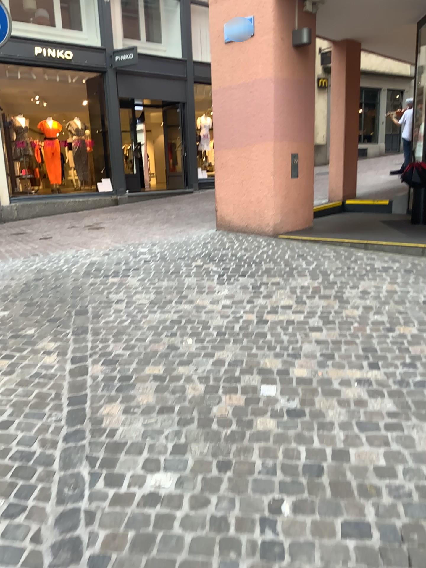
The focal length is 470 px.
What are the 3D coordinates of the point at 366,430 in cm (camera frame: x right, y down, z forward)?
(73, 72, 221)

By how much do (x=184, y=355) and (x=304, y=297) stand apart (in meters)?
1.29

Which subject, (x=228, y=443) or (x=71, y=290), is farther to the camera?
(x=71, y=290)

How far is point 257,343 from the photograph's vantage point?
10.2 ft

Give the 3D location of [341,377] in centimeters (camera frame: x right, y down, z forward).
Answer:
(74, 56, 266)

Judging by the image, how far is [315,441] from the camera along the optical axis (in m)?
2.16

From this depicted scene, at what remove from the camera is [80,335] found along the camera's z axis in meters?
3.39

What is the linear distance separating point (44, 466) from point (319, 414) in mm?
1323

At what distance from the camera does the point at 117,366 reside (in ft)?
9.66

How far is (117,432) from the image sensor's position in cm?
233

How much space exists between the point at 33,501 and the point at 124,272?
2.97 metres

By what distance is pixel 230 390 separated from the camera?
261 cm

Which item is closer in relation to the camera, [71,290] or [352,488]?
[352,488]

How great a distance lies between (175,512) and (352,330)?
6.14ft

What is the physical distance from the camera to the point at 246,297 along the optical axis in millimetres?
3908

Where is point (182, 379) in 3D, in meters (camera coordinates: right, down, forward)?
(-0.18, 0.60, 2.75)

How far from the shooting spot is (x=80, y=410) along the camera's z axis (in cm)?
251

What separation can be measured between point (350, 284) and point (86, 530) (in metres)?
2.99

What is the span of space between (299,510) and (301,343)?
139cm

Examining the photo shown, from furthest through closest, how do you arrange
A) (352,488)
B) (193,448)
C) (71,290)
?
1. (71,290)
2. (193,448)
3. (352,488)

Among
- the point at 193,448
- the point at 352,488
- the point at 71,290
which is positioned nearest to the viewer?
the point at 352,488

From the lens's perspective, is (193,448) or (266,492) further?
(193,448)

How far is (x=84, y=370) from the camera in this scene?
290 cm
